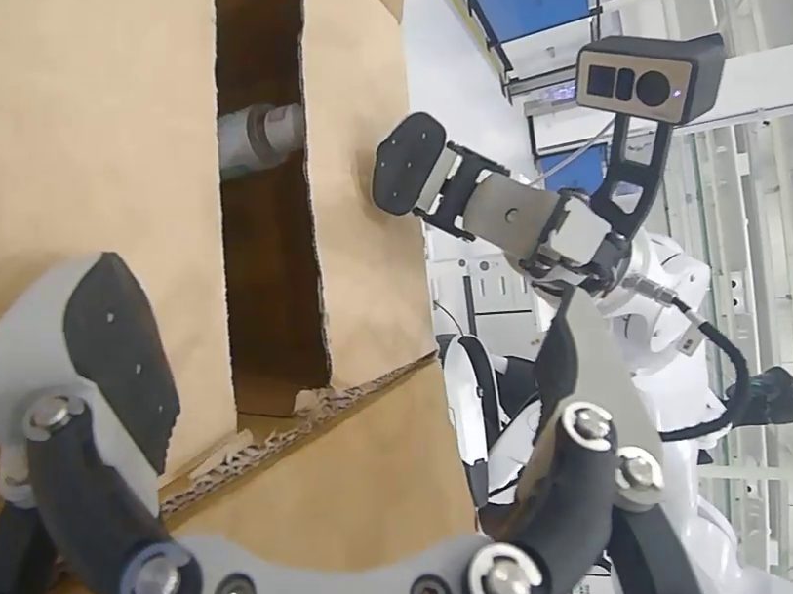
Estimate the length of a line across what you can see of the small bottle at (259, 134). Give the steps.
Actual size ≈ 3.9 cm
Edges: (251, 105), (269, 169)
Size in the image = sqrt((269 - 251)^2 + (169 - 105)^2) = 66 px
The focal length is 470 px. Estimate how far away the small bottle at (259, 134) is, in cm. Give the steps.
Depth = focal length * actual size / size in the image = 470 * 3.9 / 66 = 27.8 cm
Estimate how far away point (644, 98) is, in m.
0.24
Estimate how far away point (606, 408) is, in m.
0.09
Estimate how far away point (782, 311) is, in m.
5.07
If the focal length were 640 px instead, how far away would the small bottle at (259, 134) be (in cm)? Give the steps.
Depth = focal length * actual size / size in the image = 640 * 3.9 / 66 = 37.8 cm
